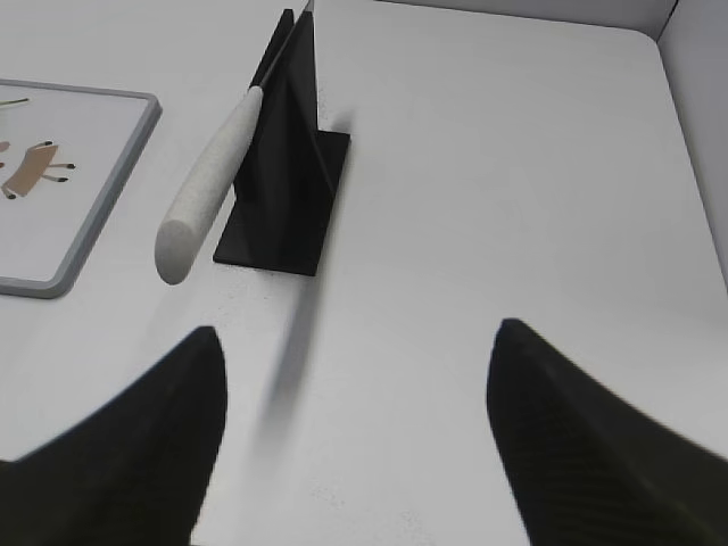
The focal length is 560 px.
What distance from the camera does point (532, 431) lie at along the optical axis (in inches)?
3.82

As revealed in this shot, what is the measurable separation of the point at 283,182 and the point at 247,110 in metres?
0.089

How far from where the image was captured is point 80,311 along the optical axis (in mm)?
388

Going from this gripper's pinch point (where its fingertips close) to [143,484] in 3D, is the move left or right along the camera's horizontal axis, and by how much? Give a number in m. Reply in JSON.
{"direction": "left", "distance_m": 0.029}

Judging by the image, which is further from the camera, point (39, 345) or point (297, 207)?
point (297, 207)

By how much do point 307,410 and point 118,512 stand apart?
0.292 metres

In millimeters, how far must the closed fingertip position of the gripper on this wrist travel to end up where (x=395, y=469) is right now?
236

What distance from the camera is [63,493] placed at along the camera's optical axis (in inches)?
2.52

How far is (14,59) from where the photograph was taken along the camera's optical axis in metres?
0.547

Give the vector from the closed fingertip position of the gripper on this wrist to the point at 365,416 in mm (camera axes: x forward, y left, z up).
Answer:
(229, -1, -78)

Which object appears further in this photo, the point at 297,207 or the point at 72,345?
the point at 297,207

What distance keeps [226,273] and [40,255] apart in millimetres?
134

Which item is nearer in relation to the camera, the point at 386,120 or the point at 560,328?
the point at 560,328

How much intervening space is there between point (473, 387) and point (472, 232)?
0.130 m

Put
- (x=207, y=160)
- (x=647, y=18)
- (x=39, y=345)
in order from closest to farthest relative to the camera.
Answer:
1. (x=207, y=160)
2. (x=39, y=345)
3. (x=647, y=18)

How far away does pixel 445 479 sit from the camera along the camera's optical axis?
33.0 centimetres

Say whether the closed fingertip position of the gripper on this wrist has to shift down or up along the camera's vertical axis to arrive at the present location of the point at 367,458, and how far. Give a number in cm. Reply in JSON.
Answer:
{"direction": "down", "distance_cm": 9.8}

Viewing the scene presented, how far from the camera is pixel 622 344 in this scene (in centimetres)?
38.9

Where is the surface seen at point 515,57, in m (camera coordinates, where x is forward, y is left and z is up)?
(0.583, -0.155, 0.202)

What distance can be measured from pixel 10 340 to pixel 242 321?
0.151m

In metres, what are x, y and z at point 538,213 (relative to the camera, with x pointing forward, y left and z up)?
(0.457, -0.141, 0.032)

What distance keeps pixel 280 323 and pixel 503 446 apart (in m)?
0.288

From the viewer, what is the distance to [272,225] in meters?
0.382

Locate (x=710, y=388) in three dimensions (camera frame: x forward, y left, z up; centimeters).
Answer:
(37.2, -22.7, -9.0)

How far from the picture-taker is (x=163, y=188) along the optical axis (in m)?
0.458

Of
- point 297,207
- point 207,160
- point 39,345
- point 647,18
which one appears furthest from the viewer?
point 647,18

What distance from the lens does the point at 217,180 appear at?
0.273 meters
